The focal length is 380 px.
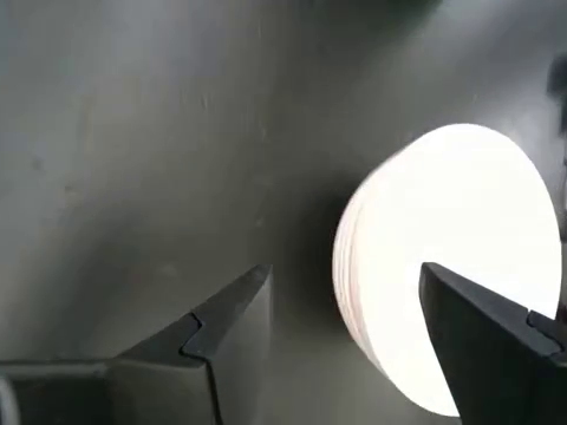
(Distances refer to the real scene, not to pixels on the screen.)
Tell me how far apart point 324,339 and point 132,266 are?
0.127 m

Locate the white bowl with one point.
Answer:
[451, 266]

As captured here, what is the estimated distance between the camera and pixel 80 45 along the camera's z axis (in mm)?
197

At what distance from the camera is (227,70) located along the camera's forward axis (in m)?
0.227

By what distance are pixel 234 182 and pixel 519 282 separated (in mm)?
178

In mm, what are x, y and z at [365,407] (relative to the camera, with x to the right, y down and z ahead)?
(58, 138, 262)

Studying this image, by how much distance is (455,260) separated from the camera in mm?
209

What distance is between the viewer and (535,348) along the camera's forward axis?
0.057 m

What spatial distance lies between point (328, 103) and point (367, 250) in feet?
0.399

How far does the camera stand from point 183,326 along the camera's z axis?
70 mm

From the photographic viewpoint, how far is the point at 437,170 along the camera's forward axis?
197mm

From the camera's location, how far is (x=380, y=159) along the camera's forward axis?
272 mm

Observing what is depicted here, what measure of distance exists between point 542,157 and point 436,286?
13.70 inches

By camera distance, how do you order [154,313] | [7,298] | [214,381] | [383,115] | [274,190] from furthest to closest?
[383,115] > [274,190] > [154,313] > [7,298] > [214,381]

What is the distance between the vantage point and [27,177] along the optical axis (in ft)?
0.611

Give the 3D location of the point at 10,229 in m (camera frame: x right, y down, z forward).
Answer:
(-0.124, 0.008, 0.183)

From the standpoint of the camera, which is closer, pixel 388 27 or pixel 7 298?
pixel 7 298
